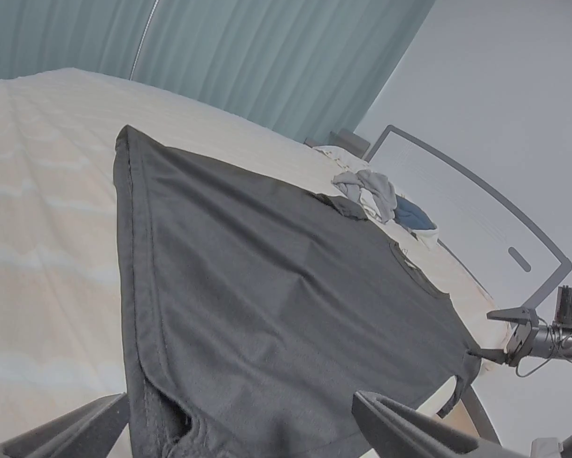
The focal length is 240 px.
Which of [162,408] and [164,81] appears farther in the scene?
[164,81]

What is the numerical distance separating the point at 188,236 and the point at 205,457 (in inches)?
6.62

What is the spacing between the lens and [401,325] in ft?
0.969

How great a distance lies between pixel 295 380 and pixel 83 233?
0.619 feet

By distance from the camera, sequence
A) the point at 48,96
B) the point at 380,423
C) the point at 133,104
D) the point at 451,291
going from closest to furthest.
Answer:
the point at 380,423 < the point at 48,96 < the point at 133,104 < the point at 451,291

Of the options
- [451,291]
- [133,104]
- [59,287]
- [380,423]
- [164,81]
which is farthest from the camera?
[164,81]

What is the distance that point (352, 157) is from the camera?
5.306 ft

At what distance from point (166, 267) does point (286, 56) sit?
5.866ft

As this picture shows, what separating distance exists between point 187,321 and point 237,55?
1702mm

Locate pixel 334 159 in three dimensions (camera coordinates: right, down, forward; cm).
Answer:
(32.2, -45.8, 162.5)

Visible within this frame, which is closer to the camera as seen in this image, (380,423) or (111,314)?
(380,423)

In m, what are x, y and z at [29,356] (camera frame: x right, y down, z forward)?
(-0.121, 0.055, 0.065)

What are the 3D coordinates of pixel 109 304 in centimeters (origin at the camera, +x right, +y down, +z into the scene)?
(-10.4, 4.2, 11.6)

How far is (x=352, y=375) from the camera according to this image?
0.579 feet

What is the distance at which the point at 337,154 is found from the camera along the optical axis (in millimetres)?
1634

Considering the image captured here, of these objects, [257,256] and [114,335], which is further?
[257,256]

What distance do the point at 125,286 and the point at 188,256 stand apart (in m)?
0.058

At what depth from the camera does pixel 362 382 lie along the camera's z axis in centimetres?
17.8

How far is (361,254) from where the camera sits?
419mm

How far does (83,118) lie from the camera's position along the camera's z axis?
32.0 centimetres

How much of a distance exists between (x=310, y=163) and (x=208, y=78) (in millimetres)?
962

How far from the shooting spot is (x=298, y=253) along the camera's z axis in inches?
11.25

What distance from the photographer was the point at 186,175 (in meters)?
0.299
